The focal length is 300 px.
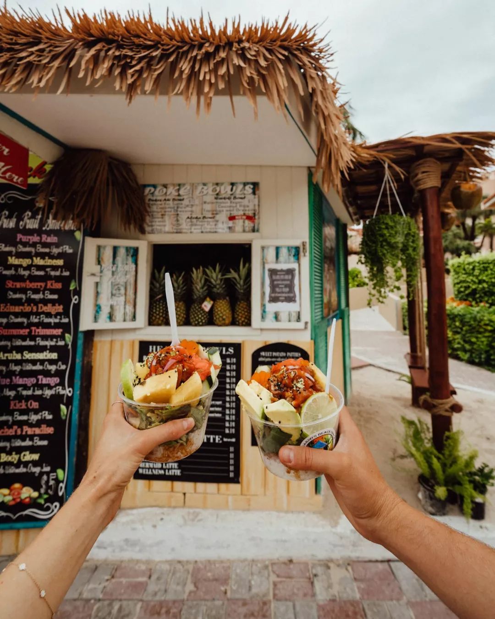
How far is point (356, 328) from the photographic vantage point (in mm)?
14859

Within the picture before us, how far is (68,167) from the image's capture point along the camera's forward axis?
2.42 m

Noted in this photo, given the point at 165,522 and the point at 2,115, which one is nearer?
the point at 2,115

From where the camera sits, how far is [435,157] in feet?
9.66

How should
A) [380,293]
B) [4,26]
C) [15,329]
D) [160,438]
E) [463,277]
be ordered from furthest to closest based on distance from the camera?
[463,277] → [380,293] → [15,329] → [4,26] → [160,438]

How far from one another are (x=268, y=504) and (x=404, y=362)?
684cm

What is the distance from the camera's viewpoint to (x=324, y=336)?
331 centimetres

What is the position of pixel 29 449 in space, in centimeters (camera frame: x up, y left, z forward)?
(-117, 182, 247)

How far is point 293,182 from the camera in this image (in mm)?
2760

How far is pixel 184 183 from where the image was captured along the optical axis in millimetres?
2805

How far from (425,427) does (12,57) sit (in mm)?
4920

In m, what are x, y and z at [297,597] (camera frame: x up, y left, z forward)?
(-1.99, -0.34, 2.05)

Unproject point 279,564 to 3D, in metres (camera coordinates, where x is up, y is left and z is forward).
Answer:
(-2.00, -0.25, 2.32)

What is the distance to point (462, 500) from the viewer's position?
8.90 feet

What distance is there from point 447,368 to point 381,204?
9.36 feet

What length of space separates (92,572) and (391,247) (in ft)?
12.8

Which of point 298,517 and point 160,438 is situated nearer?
point 160,438

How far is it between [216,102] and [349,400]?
480cm

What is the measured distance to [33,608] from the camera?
844mm

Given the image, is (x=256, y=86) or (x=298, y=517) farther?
(x=298, y=517)

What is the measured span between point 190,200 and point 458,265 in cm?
1088

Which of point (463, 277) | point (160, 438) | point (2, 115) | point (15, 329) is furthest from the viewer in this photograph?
point (463, 277)

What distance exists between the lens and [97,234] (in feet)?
9.04
